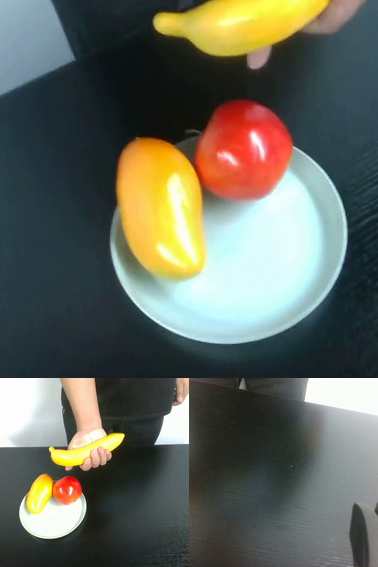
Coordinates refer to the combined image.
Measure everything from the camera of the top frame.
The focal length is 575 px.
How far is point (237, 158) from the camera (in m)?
0.430
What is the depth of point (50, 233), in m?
0.481
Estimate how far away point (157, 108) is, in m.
0.545
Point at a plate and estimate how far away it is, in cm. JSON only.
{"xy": [307, 274], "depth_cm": 43.8}
